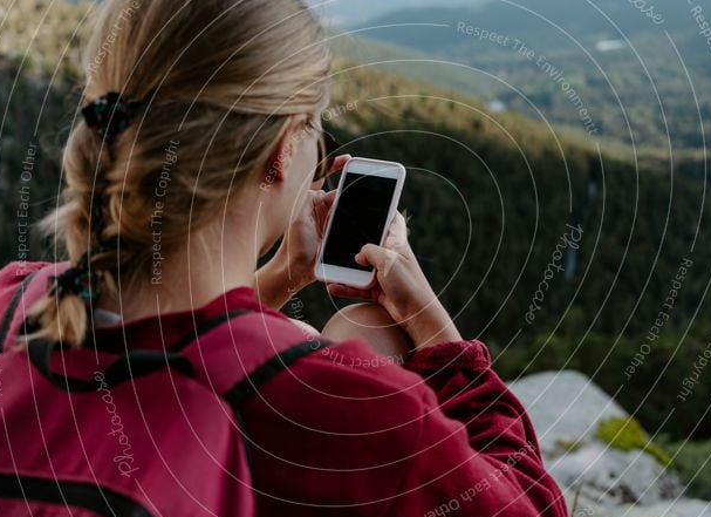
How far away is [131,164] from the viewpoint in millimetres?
629

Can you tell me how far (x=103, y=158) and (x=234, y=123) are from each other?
96 millimetres

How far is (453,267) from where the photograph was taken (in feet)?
4.24

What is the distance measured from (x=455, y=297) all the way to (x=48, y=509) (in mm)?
1513

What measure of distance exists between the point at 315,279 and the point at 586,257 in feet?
6.14

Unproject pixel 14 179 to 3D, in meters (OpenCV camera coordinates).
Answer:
(-0.55, -0.13, 1.53)

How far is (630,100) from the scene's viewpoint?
1570mm

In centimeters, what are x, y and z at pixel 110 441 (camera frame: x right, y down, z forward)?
(-16, 12, 64)

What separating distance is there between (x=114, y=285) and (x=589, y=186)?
1.06 metres

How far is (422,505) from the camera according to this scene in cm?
61

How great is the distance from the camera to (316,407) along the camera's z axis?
0.61 metres

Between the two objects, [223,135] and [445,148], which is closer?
[223,135]

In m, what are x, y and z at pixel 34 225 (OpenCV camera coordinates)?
(-0.34, -0.03, 1.01)

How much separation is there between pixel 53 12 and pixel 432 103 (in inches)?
22.1

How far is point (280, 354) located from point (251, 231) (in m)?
0.10

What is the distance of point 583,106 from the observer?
1349mm

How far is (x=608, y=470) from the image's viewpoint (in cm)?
194

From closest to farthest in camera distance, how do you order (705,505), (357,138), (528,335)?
1. (357,138)
2. (705,505)
3. (528,335)

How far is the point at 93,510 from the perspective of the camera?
25.0 inches

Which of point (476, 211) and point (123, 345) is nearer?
point (123, 345)

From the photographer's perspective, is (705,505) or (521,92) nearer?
(521,92)

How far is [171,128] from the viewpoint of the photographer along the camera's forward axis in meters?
0.62

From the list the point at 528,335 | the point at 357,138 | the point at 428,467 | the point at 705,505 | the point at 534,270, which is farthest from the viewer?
the point at 528,335
